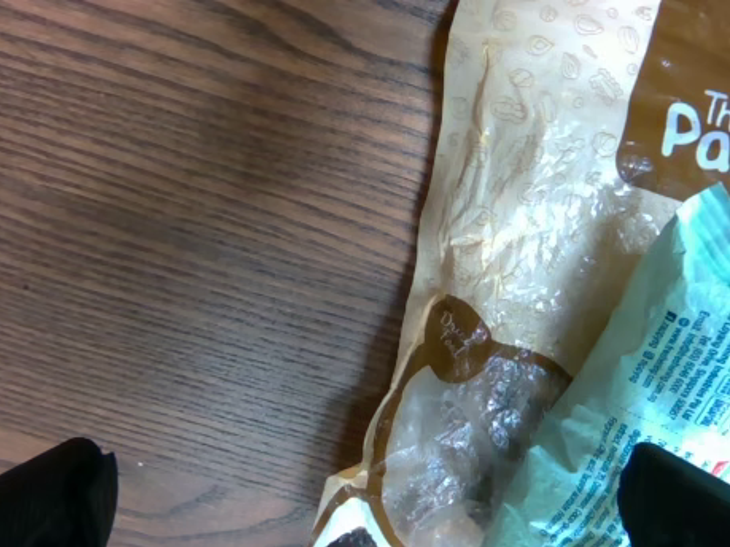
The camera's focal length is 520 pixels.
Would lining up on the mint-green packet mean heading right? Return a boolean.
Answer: True
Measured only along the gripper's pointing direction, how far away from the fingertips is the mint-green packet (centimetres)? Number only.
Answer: 0.7
